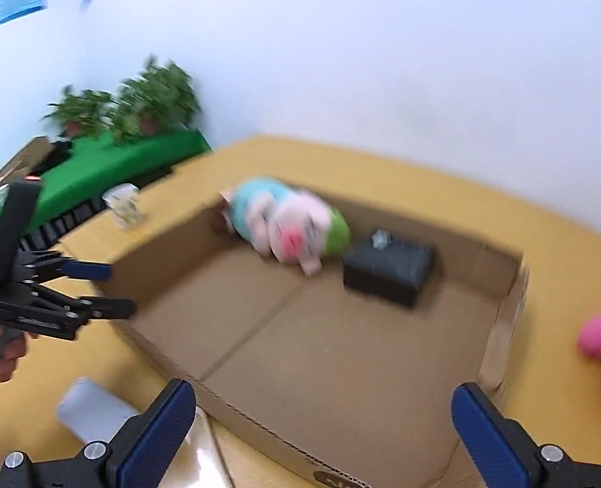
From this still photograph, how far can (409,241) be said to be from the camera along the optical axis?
1.417ft

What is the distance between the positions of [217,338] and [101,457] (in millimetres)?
308

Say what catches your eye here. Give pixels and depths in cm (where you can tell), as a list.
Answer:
- shallow cardboard box (373, 482)
- paper cup (125, 203): 57.5 cm
- pig plush (287, 222): 42.1 cm
- black box (389, 264): 38.9 cm

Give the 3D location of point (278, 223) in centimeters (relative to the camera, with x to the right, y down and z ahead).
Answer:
(-2.9, -2.7, 42.8)

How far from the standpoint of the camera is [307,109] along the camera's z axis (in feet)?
3.226

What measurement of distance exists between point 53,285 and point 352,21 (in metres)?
0.942

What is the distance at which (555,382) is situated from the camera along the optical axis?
274 millimetres

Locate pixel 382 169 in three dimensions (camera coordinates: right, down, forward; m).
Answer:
(0.209, -0.196, 0.816)

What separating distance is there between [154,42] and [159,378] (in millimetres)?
1507

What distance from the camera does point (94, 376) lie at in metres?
0.315

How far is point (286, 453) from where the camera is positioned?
19.3 cm

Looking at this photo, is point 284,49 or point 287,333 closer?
point 287,333

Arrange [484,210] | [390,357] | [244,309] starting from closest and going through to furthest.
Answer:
[390,357], [244,309], [484,210]

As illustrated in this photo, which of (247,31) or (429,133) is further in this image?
(247,31)

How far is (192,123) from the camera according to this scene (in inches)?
51.78

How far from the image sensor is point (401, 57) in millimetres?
738

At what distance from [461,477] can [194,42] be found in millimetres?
1456

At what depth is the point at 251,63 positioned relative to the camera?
101.0cm
